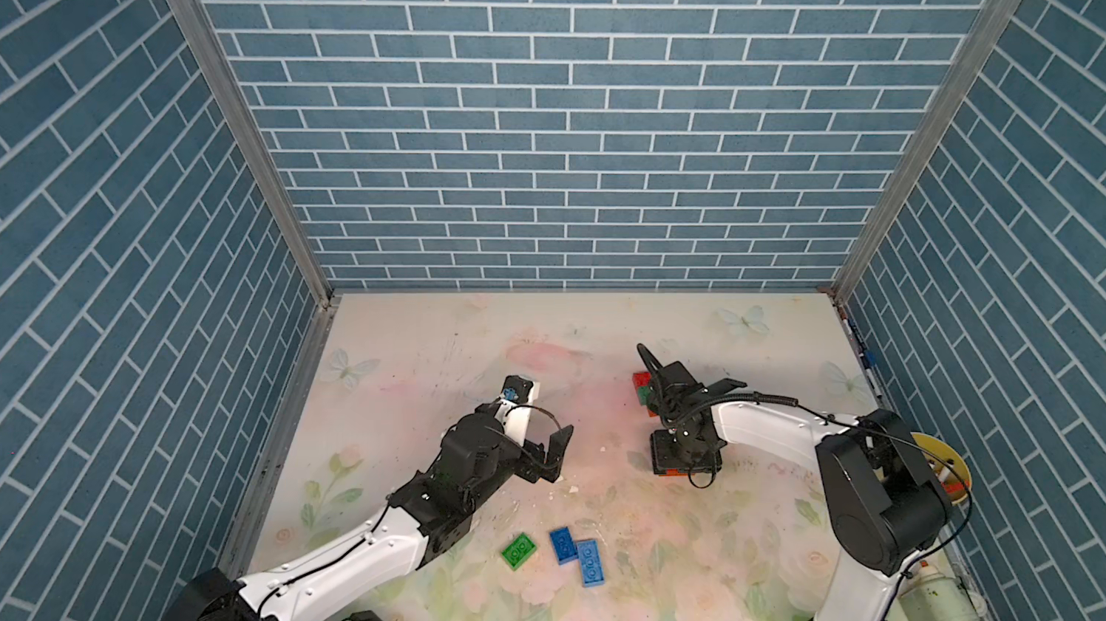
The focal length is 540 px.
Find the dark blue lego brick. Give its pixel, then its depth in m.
(562, 540), 0.868 m
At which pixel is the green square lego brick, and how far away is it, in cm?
(517, 553), 85.2 cm
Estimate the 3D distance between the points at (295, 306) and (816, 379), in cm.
109.7
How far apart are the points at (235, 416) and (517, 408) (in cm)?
56.2
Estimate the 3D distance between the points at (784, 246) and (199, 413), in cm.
114.1
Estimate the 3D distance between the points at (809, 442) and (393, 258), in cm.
94.5
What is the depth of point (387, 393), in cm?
106.5
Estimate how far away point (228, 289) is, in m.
0.919
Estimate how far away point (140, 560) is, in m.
0.725
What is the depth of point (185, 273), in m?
0.809
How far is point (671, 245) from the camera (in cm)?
117.3
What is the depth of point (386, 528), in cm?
56.4
